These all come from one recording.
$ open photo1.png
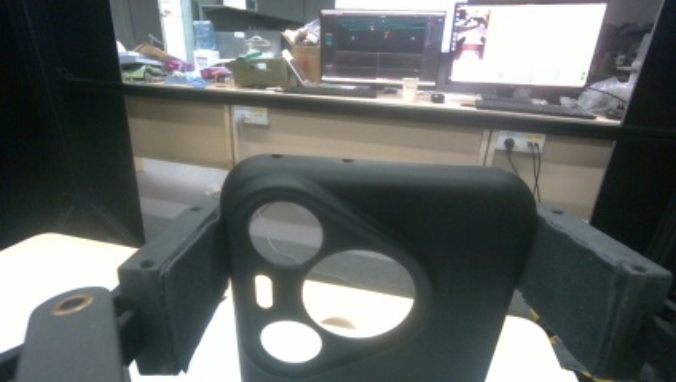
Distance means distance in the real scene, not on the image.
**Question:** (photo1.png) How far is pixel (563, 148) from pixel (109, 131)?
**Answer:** Somewhere around 1.75 metres.

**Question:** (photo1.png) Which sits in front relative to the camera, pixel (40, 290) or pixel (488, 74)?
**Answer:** Pixel (40, 290) is in front.

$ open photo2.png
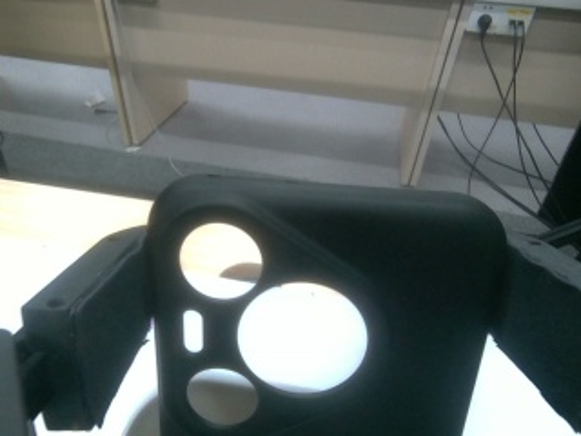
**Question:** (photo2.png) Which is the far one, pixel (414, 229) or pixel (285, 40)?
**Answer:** The farther one is pixel (285, 40).

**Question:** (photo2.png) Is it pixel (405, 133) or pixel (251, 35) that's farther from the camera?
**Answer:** Pixel (405, 133) is deeper.

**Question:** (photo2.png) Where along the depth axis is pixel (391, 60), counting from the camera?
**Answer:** It's 1.36 metres away.

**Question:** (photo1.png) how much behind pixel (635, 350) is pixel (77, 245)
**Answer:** 0.48 metres.

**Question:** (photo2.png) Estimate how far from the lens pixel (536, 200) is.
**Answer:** Around 1.53 metres.

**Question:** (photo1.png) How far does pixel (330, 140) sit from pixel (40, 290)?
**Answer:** That's roughly 1.30 metres.

